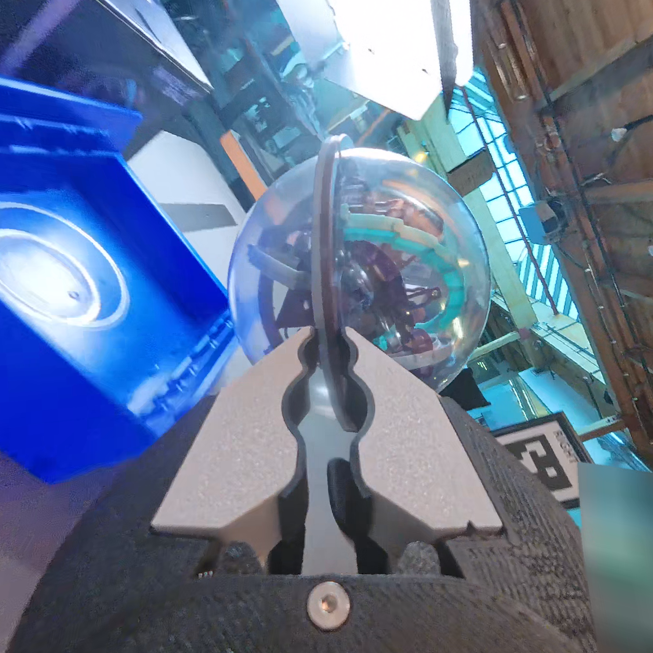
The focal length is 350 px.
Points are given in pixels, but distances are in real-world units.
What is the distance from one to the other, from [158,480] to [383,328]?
108 mm

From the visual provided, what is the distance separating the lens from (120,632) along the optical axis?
44mm

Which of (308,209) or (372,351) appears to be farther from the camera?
(308,209)

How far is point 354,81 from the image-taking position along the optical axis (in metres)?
0.634

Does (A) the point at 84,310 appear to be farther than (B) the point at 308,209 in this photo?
Yes

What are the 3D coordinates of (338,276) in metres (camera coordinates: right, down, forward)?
(0.005, -0.018, 0.138)

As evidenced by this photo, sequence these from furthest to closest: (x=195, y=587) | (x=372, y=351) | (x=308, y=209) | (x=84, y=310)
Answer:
(x=84, y=310)
(x=308, y=209)
(x=372, y=351)
(x=195, y=587)

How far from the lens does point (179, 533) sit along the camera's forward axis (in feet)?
0.197

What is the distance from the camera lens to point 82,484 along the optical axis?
23.7 cm

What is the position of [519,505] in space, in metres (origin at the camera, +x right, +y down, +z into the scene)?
(0.037, 0.035, 0.064)

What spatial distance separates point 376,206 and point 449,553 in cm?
13.6

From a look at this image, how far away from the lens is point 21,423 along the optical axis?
19.5 centimetres

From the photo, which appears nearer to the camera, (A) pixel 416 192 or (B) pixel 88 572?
(B) pixel 88 572

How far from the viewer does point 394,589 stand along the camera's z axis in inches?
1.89

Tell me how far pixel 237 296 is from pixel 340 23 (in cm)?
68.5

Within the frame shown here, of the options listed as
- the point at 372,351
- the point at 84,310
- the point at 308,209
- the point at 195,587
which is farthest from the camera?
the point at 84,310

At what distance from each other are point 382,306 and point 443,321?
0.096 feet

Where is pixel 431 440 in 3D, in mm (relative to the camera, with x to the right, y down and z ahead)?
(25, 27, 80)

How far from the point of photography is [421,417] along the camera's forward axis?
0.285 ft

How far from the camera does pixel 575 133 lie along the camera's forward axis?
4538 mm

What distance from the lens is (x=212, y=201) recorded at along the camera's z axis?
70.3 cm

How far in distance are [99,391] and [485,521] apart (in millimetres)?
180

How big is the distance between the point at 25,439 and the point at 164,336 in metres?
0.192
